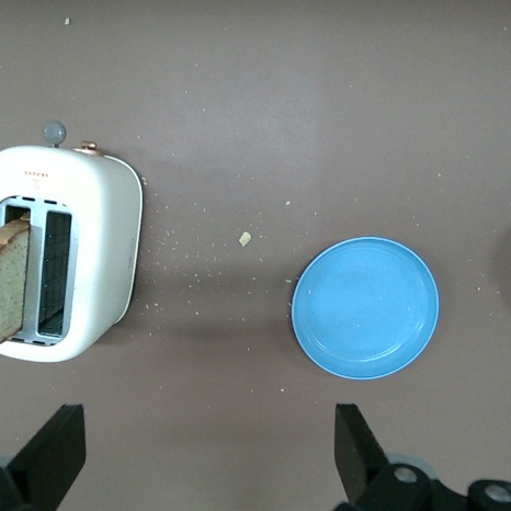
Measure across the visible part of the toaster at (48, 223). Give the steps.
Actual size ≈ 24.1 cm
Opposite edges: (33, 359), (60, 124)
Size in the image = √((60 − 33)² + (359 − 124)²) = 237 px
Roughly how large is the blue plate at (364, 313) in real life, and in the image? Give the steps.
Actual size ≈ 19.6 cm
Opposite edges: (292, 308), (438, 308)
Size in the image = 438 − 292 = 146 px
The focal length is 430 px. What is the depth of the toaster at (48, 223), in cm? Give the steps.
Distance from the camera = focal length × actual size / size in the image = 430 × 24.1 / 237 = 43.7 cm
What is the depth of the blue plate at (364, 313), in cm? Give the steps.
Distance from the camera = focal length × actual size / size in the image = 430 × 19.6 / 146 = 57.7 cm
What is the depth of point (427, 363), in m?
0.60
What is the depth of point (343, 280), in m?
0.58
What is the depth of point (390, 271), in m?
0.58
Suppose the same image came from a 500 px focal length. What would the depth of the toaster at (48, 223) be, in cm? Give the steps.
Distance from the camera = focal length × actual size / size in the image = 500 × 24.1 / 237 = 50.8 cm
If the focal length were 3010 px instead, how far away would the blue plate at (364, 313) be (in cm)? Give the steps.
Distance from the camera = focal length × actual size / size in the image = 3010 × 19.6 / 146 = 404.1 cm
